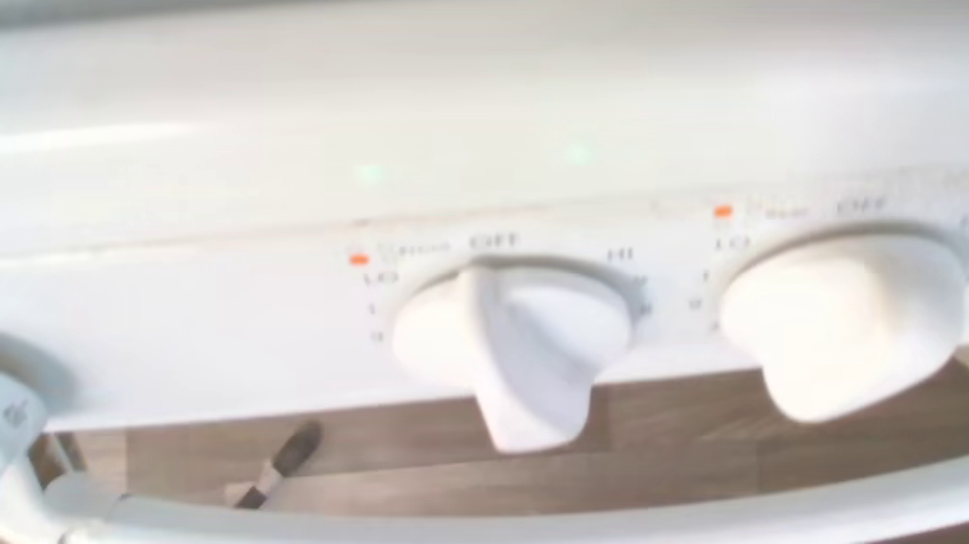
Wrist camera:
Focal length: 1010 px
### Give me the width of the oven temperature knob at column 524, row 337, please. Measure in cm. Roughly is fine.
3

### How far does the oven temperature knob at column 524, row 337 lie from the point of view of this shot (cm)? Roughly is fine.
20

